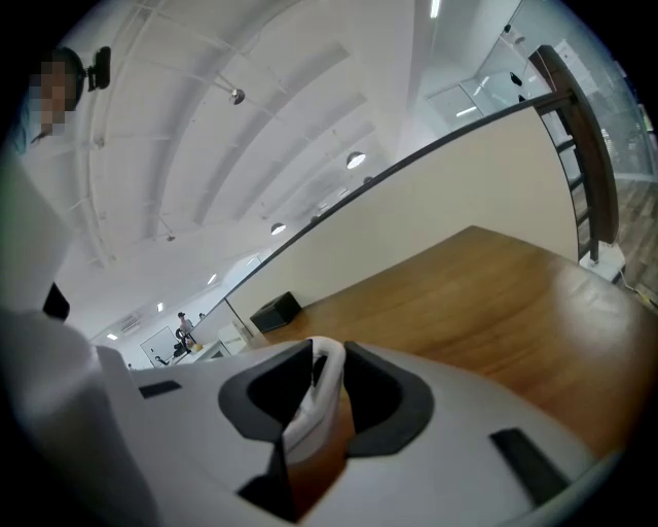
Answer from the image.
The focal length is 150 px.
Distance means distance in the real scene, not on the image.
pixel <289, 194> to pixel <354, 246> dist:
4.985 m
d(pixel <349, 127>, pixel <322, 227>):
4.286 m
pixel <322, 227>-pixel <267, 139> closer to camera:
Pixel <322, 227>
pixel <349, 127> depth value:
3.173 m
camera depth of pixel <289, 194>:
4.741 m
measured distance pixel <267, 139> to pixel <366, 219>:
3.688 m
